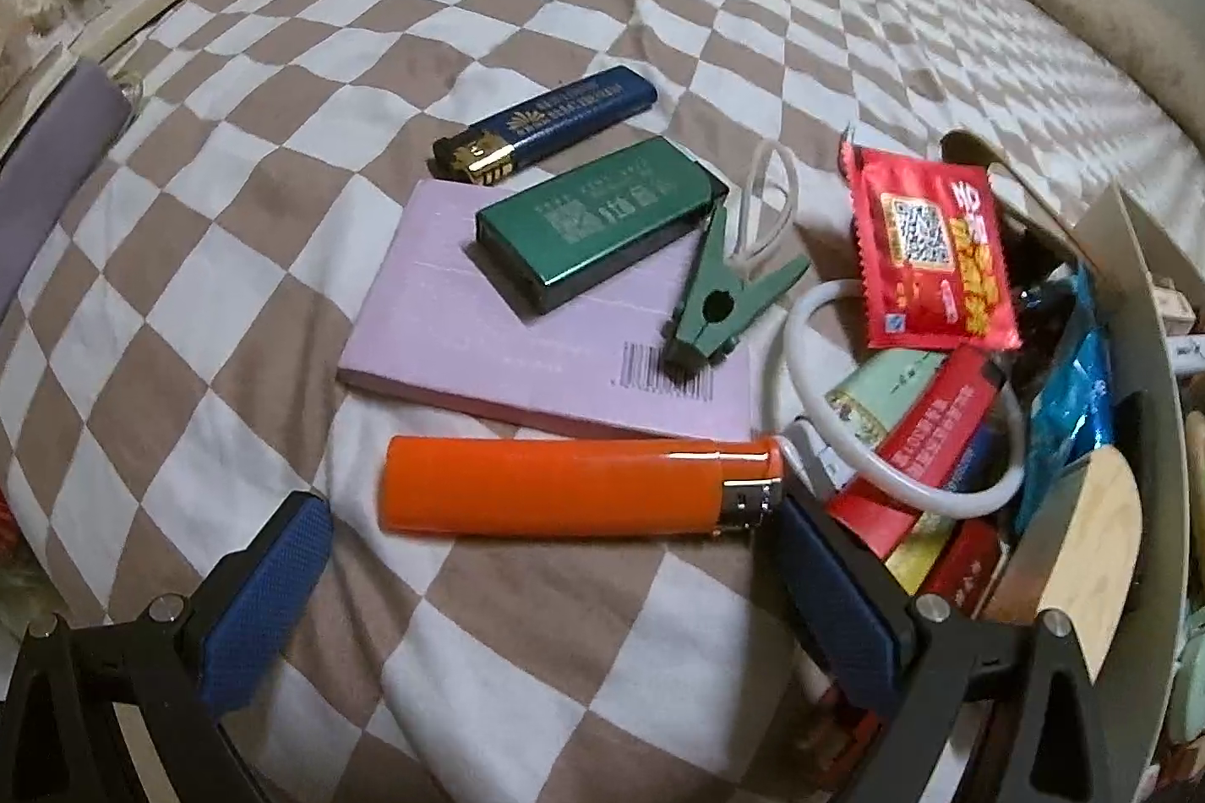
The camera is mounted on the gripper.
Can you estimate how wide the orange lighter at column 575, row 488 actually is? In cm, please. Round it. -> 2cm
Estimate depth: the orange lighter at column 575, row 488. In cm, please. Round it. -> 10cm
